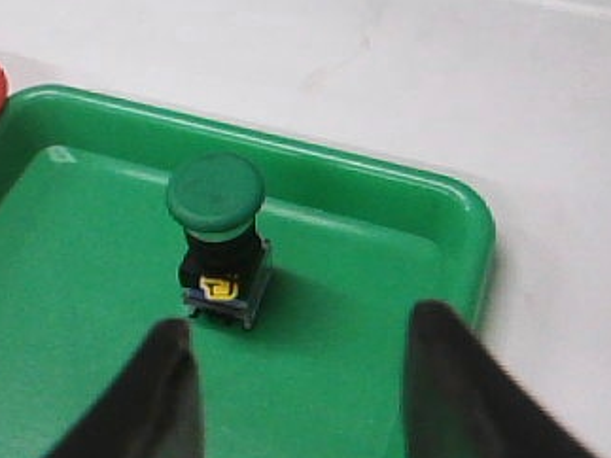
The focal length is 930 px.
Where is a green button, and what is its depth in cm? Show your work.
Location: (214, 193)
Opposite edges: (167, 196), (263, 196)
Span in pixels = 263 − 167 = 96 px
Real span ≈ 3.7 cm
Depth = focal length × real span ÷ span in pixels = 930 × 3.7 ÷ 96 = 35.8 cm
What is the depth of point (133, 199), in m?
0.452
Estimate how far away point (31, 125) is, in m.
0.468
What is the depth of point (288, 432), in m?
0.369
